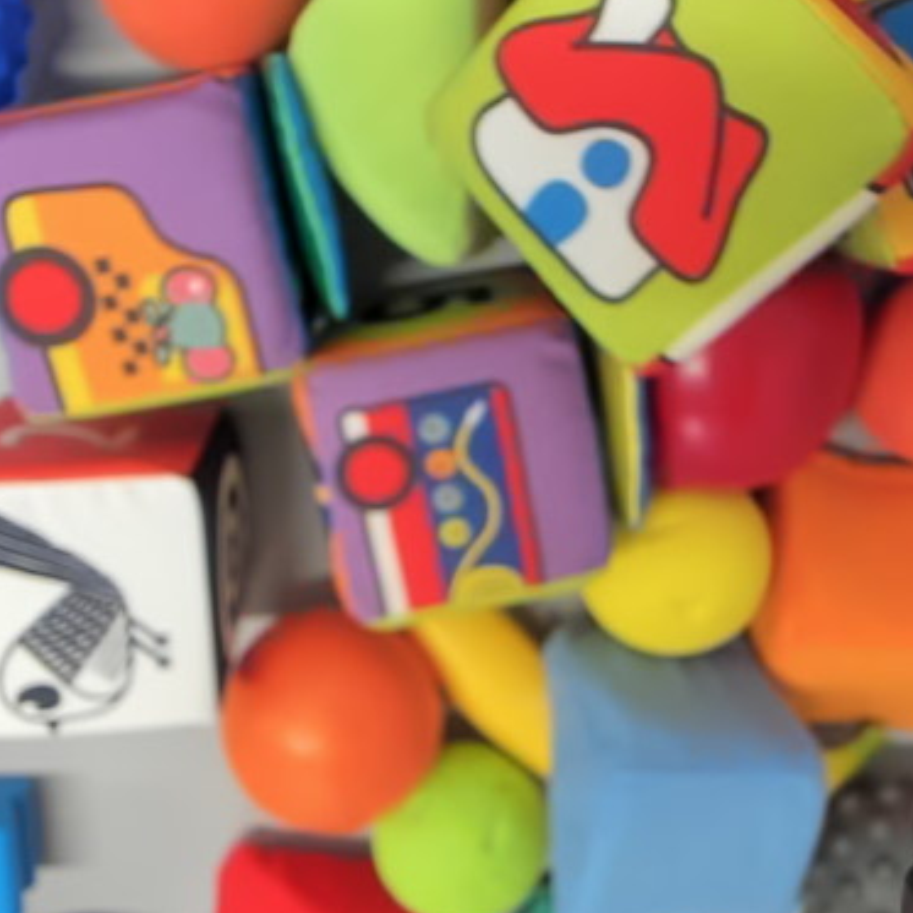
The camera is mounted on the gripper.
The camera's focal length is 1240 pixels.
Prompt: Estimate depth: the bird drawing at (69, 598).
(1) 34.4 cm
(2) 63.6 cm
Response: (1)

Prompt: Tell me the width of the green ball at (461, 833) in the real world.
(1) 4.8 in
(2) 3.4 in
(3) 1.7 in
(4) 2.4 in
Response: (4)

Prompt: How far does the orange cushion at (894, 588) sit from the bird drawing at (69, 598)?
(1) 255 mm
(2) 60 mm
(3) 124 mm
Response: (1)

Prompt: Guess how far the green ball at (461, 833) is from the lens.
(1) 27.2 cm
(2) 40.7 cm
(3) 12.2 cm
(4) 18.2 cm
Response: (2)

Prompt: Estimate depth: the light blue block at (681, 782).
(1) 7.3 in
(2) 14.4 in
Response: (2)

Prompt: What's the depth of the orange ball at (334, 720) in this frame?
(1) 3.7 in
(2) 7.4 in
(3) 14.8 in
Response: (3)

